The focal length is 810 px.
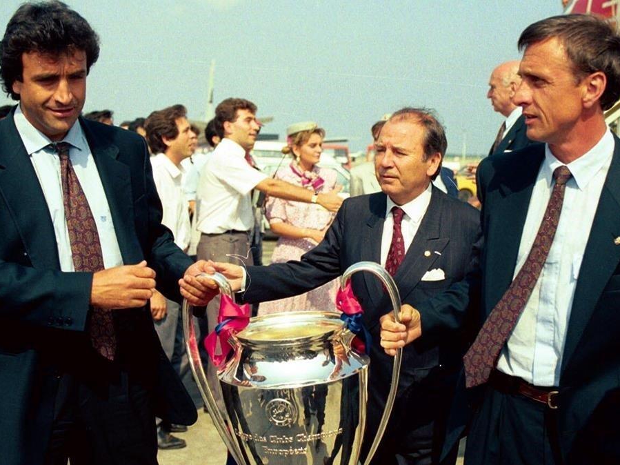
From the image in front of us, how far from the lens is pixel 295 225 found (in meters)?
5.75

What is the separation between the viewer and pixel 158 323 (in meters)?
5.46

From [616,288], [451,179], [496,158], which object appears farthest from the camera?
[451,179]

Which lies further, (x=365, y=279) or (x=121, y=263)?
(x=365, y=279)

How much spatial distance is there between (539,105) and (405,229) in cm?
105

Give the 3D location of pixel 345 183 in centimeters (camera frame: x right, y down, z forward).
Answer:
(58, -80, 1319)

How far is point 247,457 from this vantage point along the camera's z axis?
233cm

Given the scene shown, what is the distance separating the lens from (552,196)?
91.3 inches

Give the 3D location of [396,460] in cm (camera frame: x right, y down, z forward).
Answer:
(34, 88, 314)

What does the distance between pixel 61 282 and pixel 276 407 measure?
702mm

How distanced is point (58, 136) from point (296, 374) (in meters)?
1.07

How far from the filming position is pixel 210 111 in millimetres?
52715

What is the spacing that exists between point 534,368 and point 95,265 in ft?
4.35

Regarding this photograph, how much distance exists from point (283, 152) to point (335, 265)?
338 cm

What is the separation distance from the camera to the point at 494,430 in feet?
7.84

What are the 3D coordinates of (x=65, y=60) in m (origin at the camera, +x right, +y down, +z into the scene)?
(-0.73, -0.52, 2.42)

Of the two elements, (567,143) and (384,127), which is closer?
(567,143)

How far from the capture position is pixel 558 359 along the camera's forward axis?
2263mm

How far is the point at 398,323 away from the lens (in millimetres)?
2323

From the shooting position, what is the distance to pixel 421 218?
3280 millimetres

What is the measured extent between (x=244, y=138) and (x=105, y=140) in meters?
3.51

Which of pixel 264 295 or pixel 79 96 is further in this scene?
pixel 264 295

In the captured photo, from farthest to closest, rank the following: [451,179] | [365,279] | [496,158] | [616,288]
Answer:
[451,179], [365,279], [496,158], [616,288]
